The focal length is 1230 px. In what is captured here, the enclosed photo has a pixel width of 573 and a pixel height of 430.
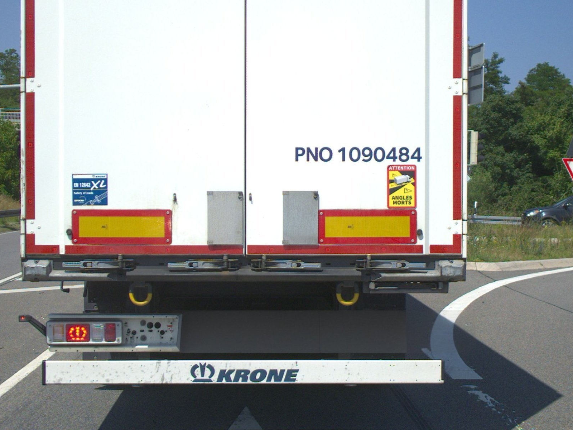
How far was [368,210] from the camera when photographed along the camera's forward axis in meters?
7.30

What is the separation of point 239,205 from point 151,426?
4.93 feet

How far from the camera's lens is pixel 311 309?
35.5ft

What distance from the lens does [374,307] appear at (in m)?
9.45

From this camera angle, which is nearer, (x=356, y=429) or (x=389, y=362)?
(x=356, y=429)

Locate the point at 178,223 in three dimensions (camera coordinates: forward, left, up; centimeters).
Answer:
(699, 61, -5)

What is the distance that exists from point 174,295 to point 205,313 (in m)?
1.20

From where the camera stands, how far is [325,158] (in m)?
7.24

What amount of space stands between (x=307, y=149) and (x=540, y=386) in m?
3.89

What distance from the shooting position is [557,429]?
26.7 ft

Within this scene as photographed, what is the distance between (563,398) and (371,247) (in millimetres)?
3139

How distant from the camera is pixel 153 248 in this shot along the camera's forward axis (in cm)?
694

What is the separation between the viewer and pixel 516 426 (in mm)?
8227

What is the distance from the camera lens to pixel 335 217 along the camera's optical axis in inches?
276

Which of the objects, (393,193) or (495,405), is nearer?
(393,193)

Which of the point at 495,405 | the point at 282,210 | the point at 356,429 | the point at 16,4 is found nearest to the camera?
the point at 16,4

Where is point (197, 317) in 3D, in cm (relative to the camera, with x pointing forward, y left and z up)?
(1001, 73, -83)

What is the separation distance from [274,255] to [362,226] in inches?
20.5

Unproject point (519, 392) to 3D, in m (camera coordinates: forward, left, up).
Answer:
(9.68, -1.83, -1.39)

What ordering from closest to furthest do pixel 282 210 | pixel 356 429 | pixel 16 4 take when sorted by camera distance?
pixel 16 4 → pixel 282 210 → pixel 356 429

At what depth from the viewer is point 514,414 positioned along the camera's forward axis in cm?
871

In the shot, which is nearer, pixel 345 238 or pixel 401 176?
pixel 345 238

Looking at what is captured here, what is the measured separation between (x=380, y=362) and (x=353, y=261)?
2.53 m
